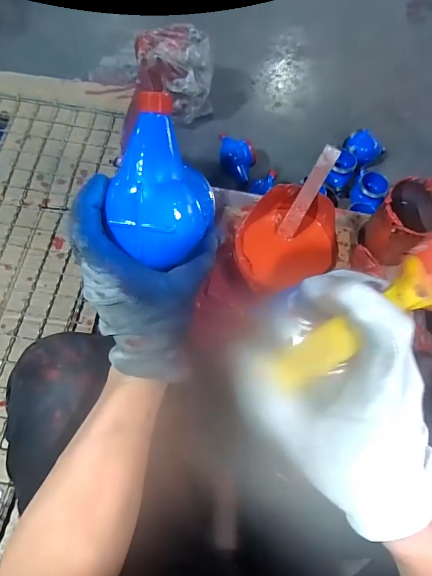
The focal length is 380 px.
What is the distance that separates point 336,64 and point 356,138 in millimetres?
472

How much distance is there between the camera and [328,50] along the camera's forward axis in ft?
4.38

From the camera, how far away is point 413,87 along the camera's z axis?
130.3 cm

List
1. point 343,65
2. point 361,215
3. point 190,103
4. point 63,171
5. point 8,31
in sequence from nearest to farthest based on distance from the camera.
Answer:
point 63,171 < point 361,215 < point 190,103 < point 8,31 < point 343,65

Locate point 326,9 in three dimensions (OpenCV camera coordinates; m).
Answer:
(0.420, -1.058, 1.437)

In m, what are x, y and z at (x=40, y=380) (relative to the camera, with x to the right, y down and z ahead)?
(-0.153, 0.081, 0.331)

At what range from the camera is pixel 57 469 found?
29.9 cm

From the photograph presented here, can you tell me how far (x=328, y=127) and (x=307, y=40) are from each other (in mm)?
369

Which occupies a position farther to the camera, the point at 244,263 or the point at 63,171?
the point at 63,171

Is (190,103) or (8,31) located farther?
(8,31)

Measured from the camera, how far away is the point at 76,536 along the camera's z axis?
0.883 ft

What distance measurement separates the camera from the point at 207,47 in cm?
96.9

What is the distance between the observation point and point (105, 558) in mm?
277

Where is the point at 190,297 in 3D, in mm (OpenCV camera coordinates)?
(-21, 7, 313)

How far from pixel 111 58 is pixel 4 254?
88.9 centimetres

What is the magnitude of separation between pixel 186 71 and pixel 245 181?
0.31 metres

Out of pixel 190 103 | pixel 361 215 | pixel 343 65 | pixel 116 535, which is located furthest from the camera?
pixel 343 65

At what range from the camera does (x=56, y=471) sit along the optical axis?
0.30 meters

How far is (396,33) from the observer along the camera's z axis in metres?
1.35

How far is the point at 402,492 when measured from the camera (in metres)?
0.22

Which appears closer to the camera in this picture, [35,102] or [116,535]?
[116,535]

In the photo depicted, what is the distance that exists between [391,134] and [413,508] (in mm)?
1301

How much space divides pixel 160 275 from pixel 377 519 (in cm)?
21.3
